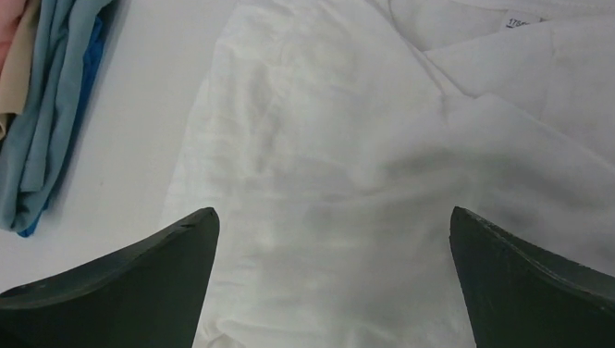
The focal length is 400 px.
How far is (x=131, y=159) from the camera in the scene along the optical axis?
0.310 m

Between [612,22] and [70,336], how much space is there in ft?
0.612

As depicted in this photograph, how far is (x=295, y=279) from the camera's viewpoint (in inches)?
7.86

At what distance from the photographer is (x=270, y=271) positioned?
0.689 ft

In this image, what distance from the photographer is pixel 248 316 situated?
8.39 inches

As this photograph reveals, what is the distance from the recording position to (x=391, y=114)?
18.5 centimetres

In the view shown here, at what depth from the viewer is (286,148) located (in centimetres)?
22.0

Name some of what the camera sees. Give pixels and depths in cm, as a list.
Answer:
- small neck label [522,23]: 15.7 cm

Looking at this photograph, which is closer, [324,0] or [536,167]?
[536,167]

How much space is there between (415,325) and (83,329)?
0.125 meters

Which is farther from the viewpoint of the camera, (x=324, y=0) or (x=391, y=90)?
(x=324, y=0)

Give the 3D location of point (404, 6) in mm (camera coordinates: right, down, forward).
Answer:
(48, -82, 192)

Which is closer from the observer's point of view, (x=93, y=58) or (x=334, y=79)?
(x=334, y=79)

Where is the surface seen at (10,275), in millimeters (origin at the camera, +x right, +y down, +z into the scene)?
(-276, 94, 391)

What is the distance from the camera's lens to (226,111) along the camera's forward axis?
25.4 centimetres

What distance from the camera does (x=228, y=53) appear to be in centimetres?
26.1

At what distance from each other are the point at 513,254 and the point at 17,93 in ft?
1.224

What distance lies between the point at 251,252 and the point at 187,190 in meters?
0.069
